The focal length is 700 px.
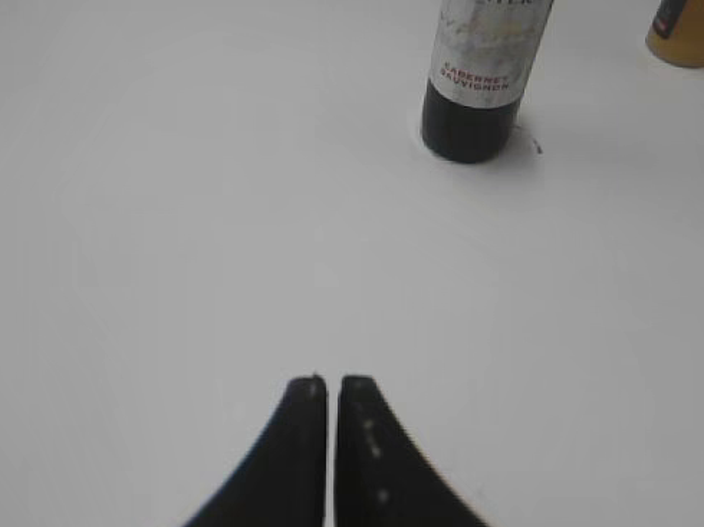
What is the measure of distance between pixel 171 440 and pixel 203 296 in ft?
0.283

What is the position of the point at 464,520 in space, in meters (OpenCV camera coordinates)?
(0.012, 0.028, 0.079)

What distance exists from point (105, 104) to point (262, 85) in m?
0.113

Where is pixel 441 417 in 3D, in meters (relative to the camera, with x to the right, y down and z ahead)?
(0.045, 0.078, 0.365)

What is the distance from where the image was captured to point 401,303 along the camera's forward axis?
1.329 ft

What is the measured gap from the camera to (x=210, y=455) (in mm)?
346

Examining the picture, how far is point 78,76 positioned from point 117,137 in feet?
0.246

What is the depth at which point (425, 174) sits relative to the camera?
468 millimetres

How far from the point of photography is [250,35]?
1.812 ft

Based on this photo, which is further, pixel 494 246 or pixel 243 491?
pixel 494 246

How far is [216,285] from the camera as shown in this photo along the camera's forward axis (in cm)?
40.7

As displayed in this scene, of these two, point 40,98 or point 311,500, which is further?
point 40,98

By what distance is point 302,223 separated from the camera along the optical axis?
1.435 feet

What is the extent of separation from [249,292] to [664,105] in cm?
33.4

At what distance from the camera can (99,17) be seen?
557 mm

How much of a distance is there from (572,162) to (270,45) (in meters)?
0.244

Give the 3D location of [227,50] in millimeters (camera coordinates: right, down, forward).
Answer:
(-96, -165, 538)

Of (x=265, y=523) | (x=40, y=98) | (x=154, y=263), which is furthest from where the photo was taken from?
(x=40, y=98)

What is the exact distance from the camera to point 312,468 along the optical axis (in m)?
0.089

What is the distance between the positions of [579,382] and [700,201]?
0.168 meters

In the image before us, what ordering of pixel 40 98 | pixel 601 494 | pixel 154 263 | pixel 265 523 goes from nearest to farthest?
pixel 265 523
pixel 601 494
pixel 154 263
pixel 40 98

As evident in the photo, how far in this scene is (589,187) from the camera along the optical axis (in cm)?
46.8

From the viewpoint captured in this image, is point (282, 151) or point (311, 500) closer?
point (311, 500)
